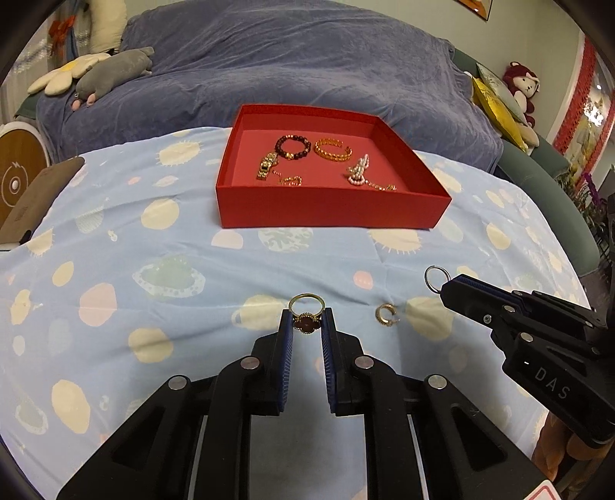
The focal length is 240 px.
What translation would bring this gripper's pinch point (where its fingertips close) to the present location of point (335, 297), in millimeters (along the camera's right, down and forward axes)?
(22, -4, 57)

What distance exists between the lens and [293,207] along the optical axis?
0.208 m

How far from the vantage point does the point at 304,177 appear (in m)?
0.286

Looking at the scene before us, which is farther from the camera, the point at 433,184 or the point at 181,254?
the point at 433,184

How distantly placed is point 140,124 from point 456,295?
3.170 ft

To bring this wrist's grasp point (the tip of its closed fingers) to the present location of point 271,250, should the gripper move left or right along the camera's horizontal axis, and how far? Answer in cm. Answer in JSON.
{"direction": "left", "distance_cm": 3.3}

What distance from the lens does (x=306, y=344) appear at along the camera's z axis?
0.163 meters

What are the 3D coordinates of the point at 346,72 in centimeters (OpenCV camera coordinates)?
(16.8, -84.2, 82.9)

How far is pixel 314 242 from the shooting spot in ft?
0.729

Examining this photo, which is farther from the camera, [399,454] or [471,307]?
[471,307]

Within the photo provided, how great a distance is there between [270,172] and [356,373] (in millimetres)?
264

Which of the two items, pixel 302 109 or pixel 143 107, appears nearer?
pixel 302 109

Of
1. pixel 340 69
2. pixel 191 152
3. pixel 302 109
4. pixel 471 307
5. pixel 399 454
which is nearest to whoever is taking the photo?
pixel 399 454

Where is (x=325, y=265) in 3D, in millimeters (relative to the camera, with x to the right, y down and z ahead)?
(14, 6, 205)

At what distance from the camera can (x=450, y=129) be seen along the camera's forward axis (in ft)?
2.547

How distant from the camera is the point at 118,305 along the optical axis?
14.8cm

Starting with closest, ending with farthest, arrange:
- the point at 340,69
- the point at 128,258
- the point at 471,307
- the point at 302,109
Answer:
the point at 471,307 → the point at 128,258 → the point at 302,109 → the point at 340,69

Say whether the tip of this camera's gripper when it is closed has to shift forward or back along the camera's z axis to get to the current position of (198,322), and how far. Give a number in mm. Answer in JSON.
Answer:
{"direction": "forward", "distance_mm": 25}

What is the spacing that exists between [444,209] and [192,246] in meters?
0.264

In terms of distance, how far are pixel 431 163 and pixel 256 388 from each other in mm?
474

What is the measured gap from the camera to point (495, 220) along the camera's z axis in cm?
32.1

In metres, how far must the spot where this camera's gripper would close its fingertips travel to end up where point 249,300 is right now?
0.061

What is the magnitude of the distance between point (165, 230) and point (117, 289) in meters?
0.075

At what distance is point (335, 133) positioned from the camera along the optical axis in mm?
382

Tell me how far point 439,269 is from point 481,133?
1.123 metres

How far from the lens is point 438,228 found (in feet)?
0.894

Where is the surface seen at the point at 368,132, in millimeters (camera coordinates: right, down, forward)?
(109, -232, 385)
